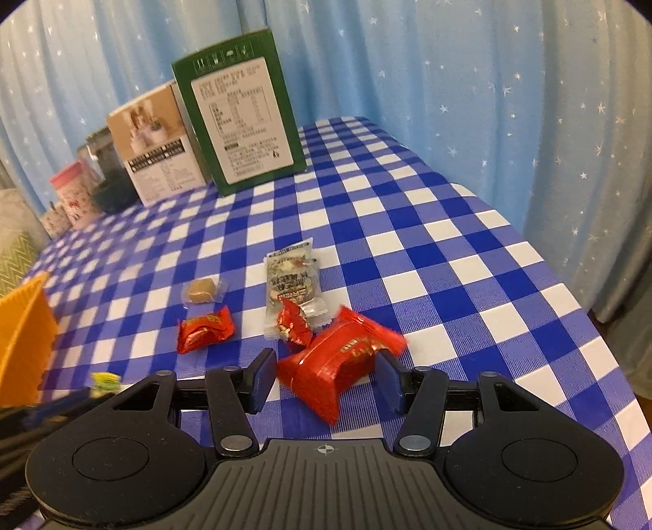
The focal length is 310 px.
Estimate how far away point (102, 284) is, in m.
0.310
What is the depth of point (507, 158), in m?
0.644
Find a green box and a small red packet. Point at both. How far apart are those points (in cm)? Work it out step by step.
Green box: at (232, 85), depth ≈ 29.7 cm
Small red packet: at (211, 328), depth ≈ 21.0 cm
Offset across the image ≈ 27.0 cm
Depth offset = 29.7 - 21.0 = 8.7 cm
Total distance = √(offset across the image² + depth offset²) = √(27.0² + 8.7²) = 28.4 cm
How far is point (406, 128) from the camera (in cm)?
63.0
